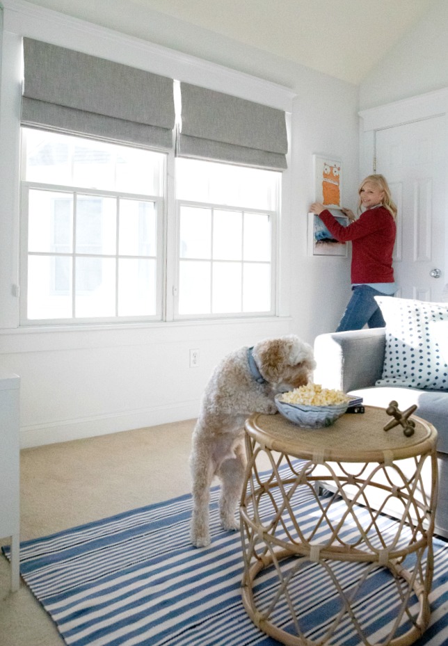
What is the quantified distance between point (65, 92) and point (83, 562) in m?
2.39

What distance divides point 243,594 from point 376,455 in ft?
1.98

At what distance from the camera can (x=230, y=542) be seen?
6.25 ft

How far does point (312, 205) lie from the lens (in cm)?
416

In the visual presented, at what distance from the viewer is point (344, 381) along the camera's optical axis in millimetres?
2324

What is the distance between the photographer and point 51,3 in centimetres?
290

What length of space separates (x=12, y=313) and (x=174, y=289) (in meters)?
1.06

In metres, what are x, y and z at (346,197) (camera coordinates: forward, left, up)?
(4.47, -1.03, 1.06)

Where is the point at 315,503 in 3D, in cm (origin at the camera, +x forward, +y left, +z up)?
(222, -38, -75)

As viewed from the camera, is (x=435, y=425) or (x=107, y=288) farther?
(x=107, y=288)

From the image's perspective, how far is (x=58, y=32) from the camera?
9.56ft

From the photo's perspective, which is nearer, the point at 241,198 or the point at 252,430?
the point at 252,430

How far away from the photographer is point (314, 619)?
147cm

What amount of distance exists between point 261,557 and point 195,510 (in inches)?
11.9

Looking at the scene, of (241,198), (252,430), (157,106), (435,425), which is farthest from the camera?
(241,198)

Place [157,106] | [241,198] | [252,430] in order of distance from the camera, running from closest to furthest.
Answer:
[252,430], [157,106], [241,198]

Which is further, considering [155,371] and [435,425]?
[155,371]

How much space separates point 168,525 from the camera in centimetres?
205

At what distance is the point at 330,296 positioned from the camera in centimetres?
442

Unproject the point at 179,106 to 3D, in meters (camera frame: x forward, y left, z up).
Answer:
(3.44, 0.29, 1.40)

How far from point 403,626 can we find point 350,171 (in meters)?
3.73

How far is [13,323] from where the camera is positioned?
2902 millimetres

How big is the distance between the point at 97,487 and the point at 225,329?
1.63 m
